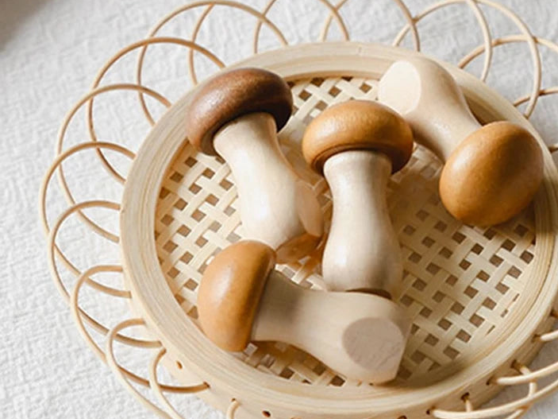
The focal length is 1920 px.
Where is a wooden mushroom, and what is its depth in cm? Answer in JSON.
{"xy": [298, 316], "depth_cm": 43.5}
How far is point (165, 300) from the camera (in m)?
0.450
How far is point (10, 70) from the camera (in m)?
0.514
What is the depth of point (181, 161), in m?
0.479
